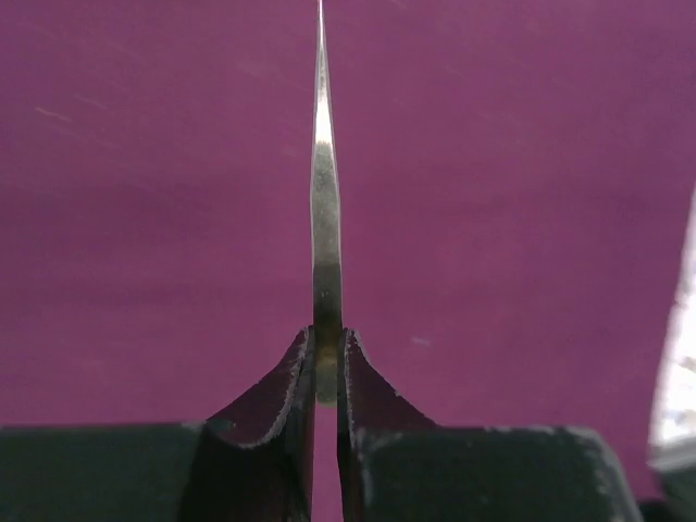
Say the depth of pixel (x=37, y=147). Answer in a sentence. From the viewpoint of this photo, pixel (x=37, y=147) is 22.8 cm away.
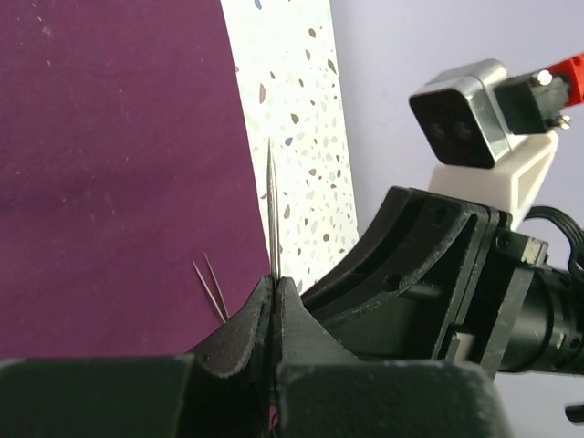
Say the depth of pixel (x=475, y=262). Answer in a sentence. From the viewpoint of this photo, pixel (x=475, y=262) is 13.8 cm away.
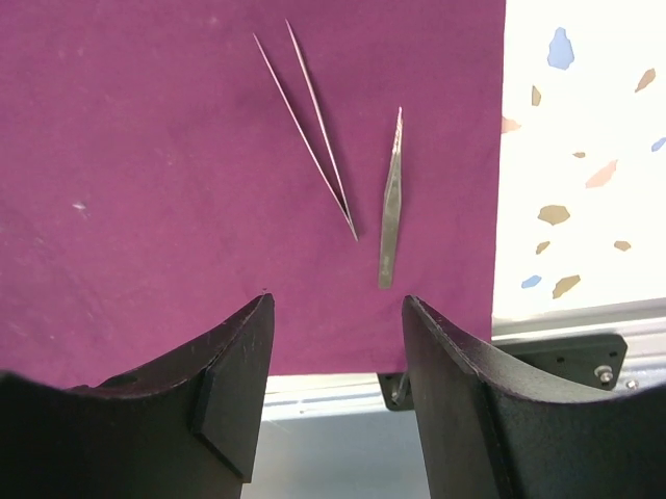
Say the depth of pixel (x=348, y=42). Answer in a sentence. From the viewpoint of this photo, pixel (x=348, y=42) is 20.0 cm away.
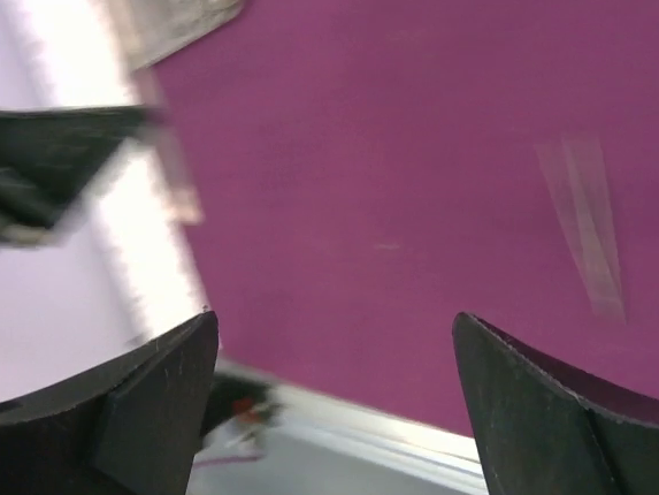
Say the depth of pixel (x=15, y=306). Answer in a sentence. From the viewpoint of this photo, pixel (x=15, y=306) is 73.2 cm away.
